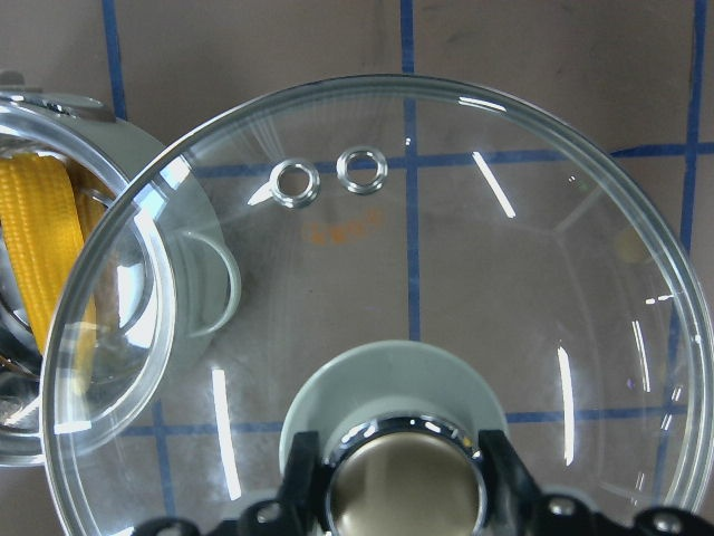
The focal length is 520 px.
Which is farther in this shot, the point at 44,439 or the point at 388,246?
the point at 388,246

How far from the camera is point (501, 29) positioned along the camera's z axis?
1.363 feet

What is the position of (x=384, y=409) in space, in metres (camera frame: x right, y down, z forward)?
(0.006, 0.041, 0.147)

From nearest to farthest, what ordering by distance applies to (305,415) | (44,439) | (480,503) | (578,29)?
(480,503) → (305,415) → (44,439) → (578,29)

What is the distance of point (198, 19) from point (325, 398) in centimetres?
37.4

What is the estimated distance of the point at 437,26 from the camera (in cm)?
41.5

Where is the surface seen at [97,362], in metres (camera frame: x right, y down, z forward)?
(-0.106, 0.039, 0.205)

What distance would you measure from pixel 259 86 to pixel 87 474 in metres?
0.324

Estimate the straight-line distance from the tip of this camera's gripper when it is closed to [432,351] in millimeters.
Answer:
35

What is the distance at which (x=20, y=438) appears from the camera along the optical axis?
393mm

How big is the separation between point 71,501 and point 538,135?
22.3cm

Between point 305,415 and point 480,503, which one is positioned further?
point 305,415

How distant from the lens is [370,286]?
43.9 cm

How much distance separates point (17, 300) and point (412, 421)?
1.338ft

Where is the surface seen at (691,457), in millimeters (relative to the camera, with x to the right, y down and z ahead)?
(124, 73, 194)

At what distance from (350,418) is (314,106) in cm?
11.3

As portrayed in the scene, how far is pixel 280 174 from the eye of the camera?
21.3 centimetres

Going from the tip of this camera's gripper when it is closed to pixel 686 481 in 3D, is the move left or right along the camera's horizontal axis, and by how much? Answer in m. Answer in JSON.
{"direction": "right", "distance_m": 0.112}

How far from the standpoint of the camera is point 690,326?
0.641ft

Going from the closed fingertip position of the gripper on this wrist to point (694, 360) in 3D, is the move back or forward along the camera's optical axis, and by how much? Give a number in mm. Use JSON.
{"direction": "forward", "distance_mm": 36}

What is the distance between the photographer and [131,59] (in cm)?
42.3

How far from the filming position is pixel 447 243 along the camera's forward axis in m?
0.391

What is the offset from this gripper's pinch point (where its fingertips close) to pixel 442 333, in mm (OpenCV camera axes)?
(59, 1, 301)

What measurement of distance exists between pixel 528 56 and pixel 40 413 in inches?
16.11

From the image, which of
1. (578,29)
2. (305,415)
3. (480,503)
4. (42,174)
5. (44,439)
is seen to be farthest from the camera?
(578,29)

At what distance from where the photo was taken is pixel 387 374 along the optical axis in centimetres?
15.6

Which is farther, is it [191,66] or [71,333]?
[191,66]
